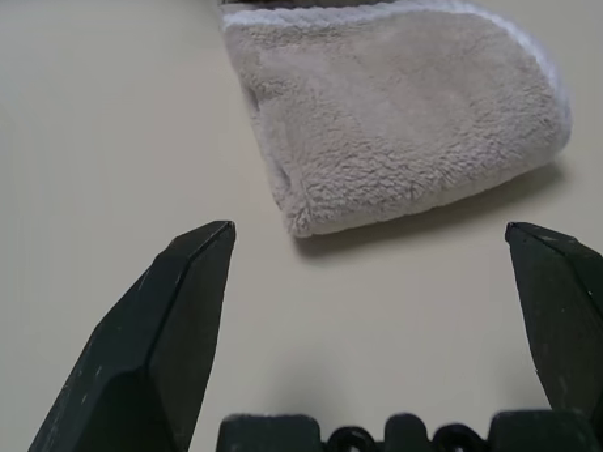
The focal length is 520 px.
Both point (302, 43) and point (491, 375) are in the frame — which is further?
point (302, 43)

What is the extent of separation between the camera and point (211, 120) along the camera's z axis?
248 mm

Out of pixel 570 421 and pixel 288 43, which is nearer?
pixel 570 421

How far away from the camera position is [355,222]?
200 millimetres

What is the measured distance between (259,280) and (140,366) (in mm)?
118

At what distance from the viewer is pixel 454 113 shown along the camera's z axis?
0.209 m

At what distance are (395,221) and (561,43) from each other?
187 millimetres

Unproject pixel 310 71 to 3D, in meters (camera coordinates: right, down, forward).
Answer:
(0.004, -0.070, 0.227)

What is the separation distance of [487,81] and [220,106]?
0.127m

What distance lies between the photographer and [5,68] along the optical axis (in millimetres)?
266

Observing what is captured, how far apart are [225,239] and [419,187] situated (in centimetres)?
10.1

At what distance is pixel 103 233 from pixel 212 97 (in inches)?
3.65

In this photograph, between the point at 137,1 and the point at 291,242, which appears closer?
the point at 291,242

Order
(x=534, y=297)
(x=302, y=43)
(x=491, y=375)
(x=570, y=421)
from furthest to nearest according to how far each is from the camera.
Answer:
1. (x=302, y=43)
2. (x=491, y=375)
3. (x=534, y=297)
4. (x=570, y=421)

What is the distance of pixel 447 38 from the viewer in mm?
232

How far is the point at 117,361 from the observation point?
79mm

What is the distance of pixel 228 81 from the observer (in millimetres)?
267

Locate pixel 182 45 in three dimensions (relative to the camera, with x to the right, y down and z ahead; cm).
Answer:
(-6.7, -10.2, 28.6)

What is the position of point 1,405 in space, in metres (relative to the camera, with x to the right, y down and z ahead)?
(-0.094, 0.056, 0.165)

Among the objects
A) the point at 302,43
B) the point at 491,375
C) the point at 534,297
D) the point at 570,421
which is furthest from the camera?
the point at 302,43

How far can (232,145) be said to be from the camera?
0.239 metres

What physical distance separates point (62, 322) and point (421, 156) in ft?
0.475

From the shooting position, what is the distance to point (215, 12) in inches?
12.14
